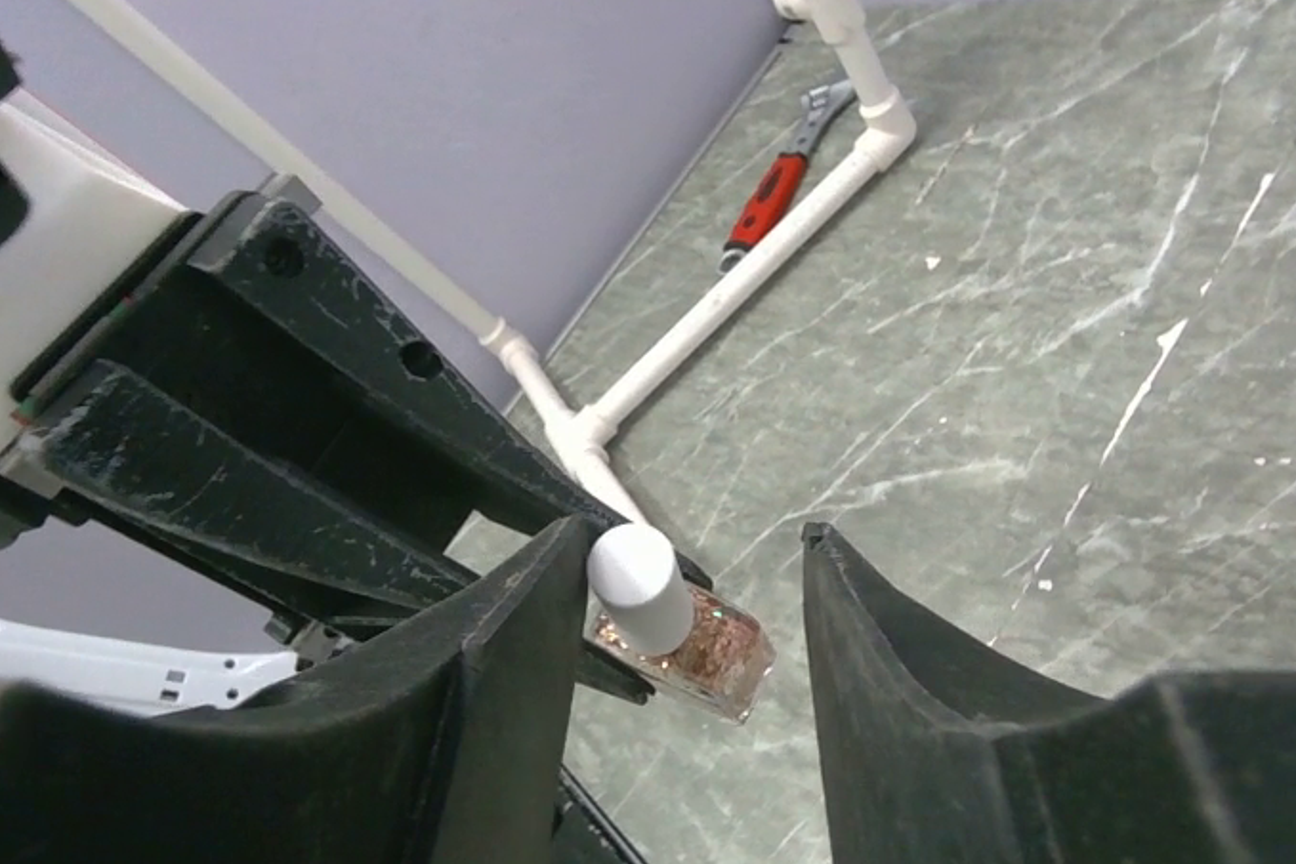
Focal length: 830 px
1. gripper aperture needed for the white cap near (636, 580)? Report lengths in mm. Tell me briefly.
From the image, the width of the white cap near (636, 580) is estimated at 14 millimetres.
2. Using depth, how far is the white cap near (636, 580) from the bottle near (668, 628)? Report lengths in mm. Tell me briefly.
From the white cap near (636, 580) to the bottle near (668, 628) it is 17 millimetres.
